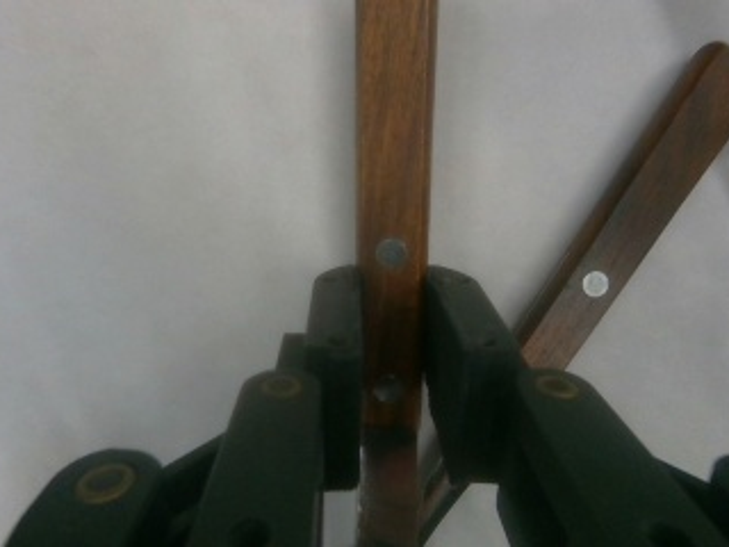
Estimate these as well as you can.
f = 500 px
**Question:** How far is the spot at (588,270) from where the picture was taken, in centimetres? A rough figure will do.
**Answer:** From where the picture was taken, the spot at (588,270) is about 11 cm away.

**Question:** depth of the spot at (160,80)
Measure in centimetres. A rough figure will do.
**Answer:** The estimated depth of the spot at (160,80) from the camera is 11 cm.

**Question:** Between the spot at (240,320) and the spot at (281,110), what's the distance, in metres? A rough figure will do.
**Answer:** From the spot at (240,320) to the spot at (281,110) it is 0.05 m.

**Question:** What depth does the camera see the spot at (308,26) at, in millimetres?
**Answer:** The camera sees the spot at (308,26) at a depth of 114 mm.

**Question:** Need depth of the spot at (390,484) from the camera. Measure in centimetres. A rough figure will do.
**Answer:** The spot at (390,484) is at a depth of 9 cm.

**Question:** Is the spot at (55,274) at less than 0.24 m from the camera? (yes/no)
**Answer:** Yes

